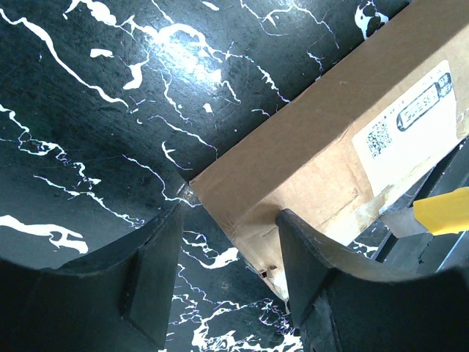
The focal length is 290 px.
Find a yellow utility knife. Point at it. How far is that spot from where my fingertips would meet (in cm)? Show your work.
Where the fingertips would meet: pixel (231, 215), depth ~ 14.9 cm
Yellow utility knife: pixel (442, 214), depth ~ 15.9 cm
Ahead = object depth - fingertip depth = 15.9 - 14.9 = 1.0 cm
Right of the fingertips ~ 11.8 cm
Down from the fingertips ~ 0.1 cm
Total distance = sqrt(ahead**2 + right**2 + down**2) = sqrt(1.0**2 + 11.8**2 + 0.1**2) = 11.8 cm
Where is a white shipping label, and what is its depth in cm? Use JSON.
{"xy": [415, 126], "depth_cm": 16.6}
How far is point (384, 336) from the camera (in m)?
0.054
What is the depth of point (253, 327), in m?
0.280
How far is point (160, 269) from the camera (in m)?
0.105
